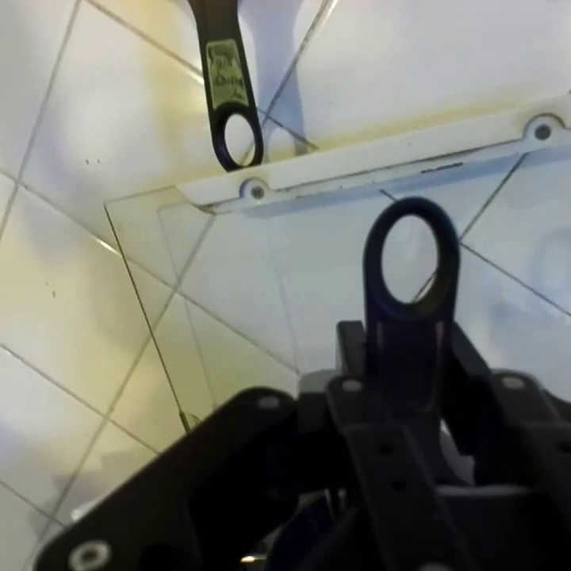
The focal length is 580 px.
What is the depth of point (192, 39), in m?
0.275
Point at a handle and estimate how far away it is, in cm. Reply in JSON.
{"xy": [216, 56], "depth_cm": 24.0}
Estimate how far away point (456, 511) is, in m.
0.091
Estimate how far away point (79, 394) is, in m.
0.371
